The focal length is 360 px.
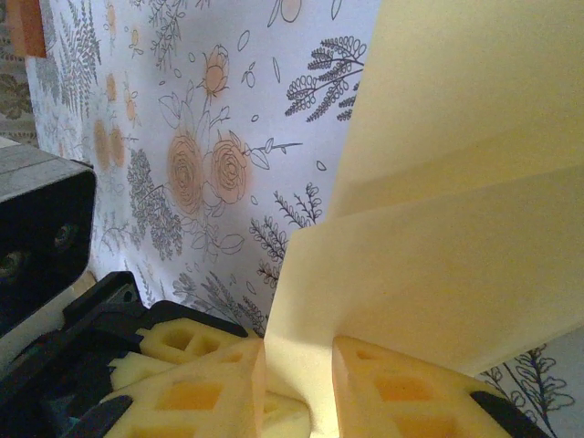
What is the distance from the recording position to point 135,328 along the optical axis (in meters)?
0.129

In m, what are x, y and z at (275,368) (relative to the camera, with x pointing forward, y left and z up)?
(0.113, 0.006, -0.047)

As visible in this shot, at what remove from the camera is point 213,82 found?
14.5 centimetres

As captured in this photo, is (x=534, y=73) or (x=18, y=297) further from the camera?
(x=18, y=297)

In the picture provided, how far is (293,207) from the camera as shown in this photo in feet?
0.391

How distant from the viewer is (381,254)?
8.4cm

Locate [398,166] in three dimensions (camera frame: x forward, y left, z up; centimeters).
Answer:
(8.4, -2.5, 1.2)

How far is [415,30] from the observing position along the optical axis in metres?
0.077

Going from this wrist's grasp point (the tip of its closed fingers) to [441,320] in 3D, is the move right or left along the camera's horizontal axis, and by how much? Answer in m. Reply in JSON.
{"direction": "right", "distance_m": 0.031}

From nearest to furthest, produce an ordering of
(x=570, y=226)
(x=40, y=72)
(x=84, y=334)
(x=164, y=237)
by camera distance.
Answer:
(x=570, y=226) < (x=84, y=334) < (x=164, y=237) < (x=40, y=72)

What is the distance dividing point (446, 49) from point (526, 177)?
1.19 inches

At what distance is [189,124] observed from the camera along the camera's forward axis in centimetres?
16.5

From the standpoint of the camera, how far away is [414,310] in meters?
0.081

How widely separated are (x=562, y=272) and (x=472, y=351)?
0.025 meters

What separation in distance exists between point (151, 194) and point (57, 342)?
110mm

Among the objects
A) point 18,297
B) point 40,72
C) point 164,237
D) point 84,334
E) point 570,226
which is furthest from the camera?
point 40,72

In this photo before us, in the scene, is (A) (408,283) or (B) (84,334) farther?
(B) (84,334)

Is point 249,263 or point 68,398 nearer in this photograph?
point 68,398

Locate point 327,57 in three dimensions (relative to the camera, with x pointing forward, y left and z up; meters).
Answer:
(0.099, -0.009, 0.045)

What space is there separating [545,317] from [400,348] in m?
0.031

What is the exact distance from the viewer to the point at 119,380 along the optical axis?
109 mm

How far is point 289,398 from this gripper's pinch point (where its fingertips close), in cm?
3.4

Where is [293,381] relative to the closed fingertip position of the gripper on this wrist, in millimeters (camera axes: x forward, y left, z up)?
(19, 2, -16)

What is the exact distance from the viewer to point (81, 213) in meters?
0.116

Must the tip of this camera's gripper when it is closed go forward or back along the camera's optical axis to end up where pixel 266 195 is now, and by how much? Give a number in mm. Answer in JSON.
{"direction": "forward", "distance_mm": 36}
